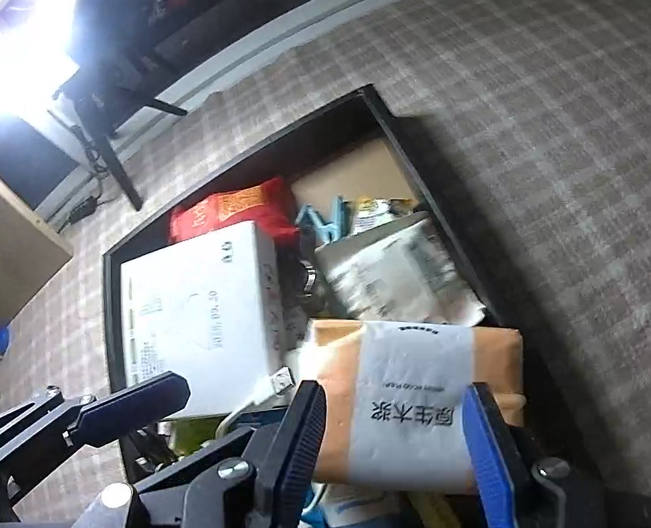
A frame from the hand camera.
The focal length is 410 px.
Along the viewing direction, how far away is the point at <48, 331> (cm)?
43.9 cm.
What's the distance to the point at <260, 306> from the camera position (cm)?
21.2 cm.
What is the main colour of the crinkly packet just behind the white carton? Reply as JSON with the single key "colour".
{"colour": "red"}
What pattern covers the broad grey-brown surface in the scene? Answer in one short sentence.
It has a checked pattern.
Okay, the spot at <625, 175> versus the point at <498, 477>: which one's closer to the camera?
The point at <498, 477>.
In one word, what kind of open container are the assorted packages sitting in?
Box
